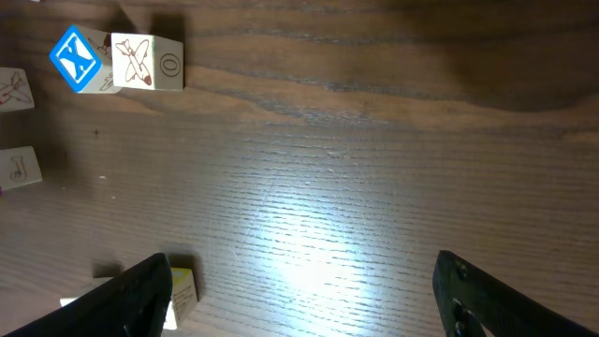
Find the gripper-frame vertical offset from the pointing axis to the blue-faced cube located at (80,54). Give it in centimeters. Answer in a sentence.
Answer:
For the arm to point straight at the blue-faced cube located at (80,54), its up/down shift in the tool frame is 5.8cm up.
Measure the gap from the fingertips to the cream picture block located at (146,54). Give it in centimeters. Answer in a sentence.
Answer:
From the fingertips, the distance to the cream picture block located at (146,54) comes to 15.0cm.
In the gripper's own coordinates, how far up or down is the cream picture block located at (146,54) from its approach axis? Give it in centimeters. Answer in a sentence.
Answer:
In the tool frame, the vertical correction needed to align with the cream picture block located at (146,54) is 5.8cm up.
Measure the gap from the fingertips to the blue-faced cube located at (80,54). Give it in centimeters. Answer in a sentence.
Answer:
From the fingertips, the distance to the blue-faced cube located at (80,54) comes to 18.7cm.
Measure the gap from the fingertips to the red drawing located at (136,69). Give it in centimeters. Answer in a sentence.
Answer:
From the fingertips, the distance to the red drawing located at (136,69) comes to 15.2cm.
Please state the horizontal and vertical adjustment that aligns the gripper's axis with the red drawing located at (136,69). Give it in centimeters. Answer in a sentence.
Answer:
Aligning the claw with the red drawing located at (136,69) in the gripper frame takes 9.3cm left and 5.0cm up.
